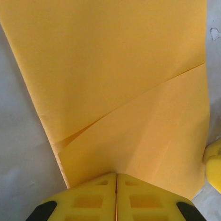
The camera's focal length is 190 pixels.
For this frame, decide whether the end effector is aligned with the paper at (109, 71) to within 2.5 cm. no
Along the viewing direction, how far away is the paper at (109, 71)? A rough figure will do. approximately 8 cm
